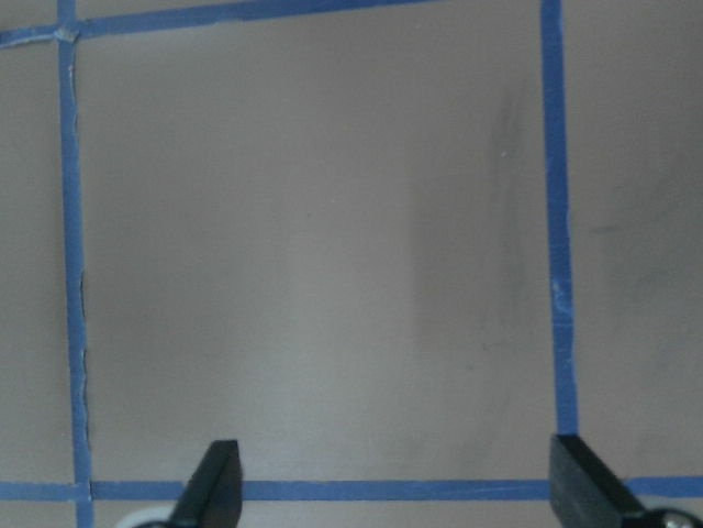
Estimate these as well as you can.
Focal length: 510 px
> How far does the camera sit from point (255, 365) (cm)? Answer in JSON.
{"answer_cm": 26}
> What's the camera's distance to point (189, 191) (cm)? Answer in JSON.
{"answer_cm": 26}
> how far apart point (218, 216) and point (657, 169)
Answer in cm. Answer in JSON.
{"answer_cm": 21}
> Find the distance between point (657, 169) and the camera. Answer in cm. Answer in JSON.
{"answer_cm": 23}
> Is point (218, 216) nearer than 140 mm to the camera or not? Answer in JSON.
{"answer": false}
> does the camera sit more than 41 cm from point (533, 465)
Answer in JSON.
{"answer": false}
